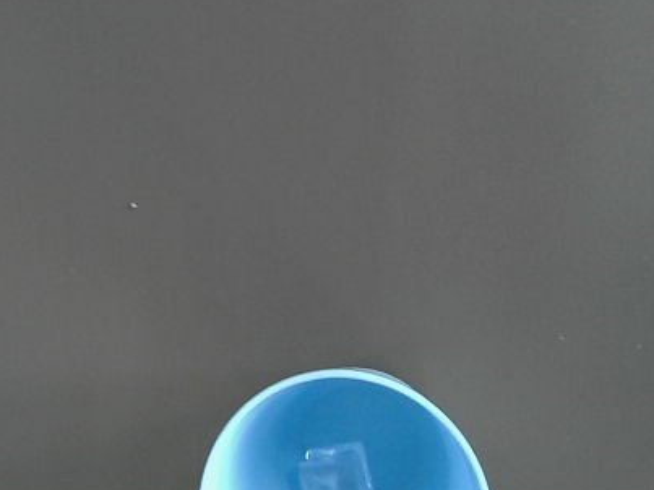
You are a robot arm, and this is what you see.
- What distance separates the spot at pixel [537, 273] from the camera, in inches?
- The depth is 10.6 inches.
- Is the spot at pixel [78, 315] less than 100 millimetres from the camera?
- No
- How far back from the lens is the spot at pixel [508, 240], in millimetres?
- Estimated at 272 millimetres.
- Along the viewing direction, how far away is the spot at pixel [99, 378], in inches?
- Looks like 11.2 inches.
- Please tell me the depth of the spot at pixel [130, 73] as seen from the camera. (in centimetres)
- The depth is 28.8 centimetres.
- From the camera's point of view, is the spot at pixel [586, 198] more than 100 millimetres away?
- Yes
